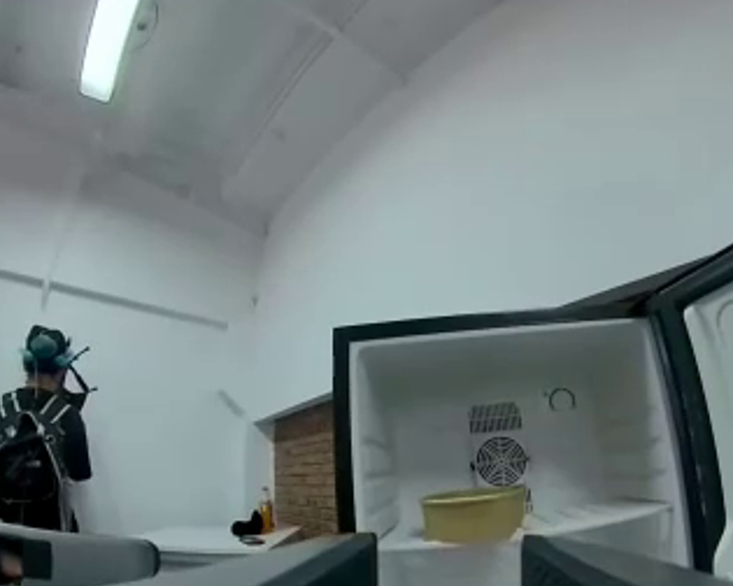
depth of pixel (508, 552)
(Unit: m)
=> 0.42 meters or so.
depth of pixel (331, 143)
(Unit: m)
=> 2.39 meters or so.
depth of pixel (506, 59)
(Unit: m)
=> 1.30 meters or so.
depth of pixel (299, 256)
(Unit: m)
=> 2.29 meters or so.
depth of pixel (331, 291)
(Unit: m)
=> 1.81 meters or so.
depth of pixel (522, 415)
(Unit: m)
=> 0.51 meters or so.
